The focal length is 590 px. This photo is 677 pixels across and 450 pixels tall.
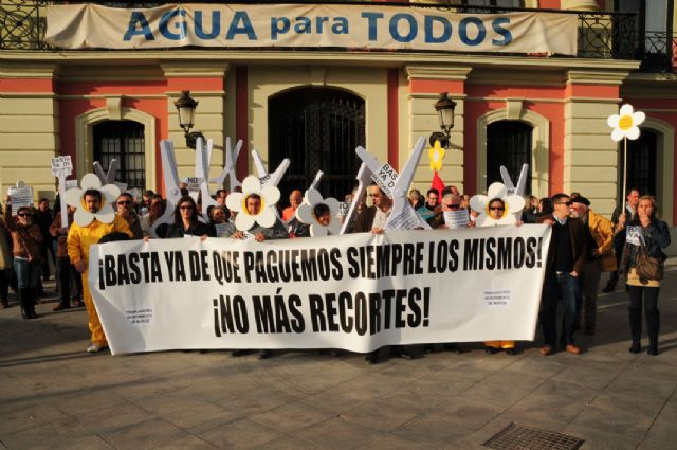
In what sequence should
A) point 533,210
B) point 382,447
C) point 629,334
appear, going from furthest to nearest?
point 533,210 → point 629,334 → point 382,447

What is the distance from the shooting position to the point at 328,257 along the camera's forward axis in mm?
5887

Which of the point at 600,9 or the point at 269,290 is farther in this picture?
the point at 600,9

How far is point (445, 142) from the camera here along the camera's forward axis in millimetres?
13164

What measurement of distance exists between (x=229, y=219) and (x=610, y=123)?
18.2 feet

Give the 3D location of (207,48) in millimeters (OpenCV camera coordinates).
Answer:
(-2769, -3745, 12609)

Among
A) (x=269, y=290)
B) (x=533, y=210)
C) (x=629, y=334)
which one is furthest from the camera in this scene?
(x=533, y=210)

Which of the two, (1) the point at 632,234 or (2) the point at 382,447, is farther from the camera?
(1) the point at 632,234

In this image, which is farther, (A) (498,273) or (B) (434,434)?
(A) (498,273)

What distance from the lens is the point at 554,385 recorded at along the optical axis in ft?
17.2

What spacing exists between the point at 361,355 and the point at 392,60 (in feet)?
27.7

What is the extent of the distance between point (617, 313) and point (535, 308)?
3066 millimetres

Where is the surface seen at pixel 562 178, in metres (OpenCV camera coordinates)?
(5.30, -1.10, 14.09)

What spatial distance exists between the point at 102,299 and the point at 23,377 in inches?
39.1

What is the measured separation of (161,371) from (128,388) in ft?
1.65

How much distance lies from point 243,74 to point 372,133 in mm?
3162

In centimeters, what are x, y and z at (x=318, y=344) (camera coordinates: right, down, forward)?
(-20, 120, 597)

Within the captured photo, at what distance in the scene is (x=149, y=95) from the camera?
1316 centimetres

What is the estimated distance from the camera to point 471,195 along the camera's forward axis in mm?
13812

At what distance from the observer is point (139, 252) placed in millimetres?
6121

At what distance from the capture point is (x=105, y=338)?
6559 mm

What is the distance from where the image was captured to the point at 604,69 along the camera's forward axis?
44.8 feet

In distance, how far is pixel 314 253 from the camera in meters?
5.91
